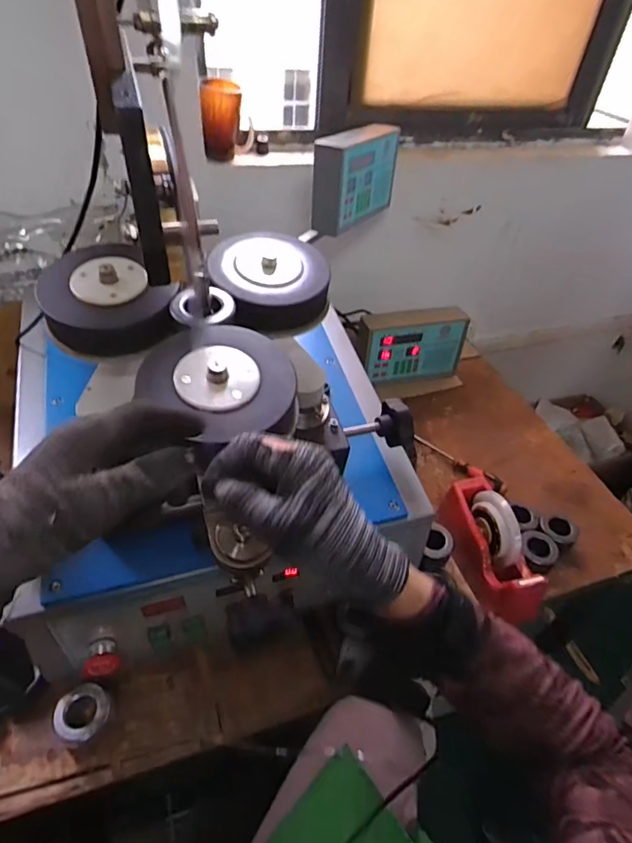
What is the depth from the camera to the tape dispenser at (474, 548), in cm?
73.0
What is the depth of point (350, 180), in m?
0.899
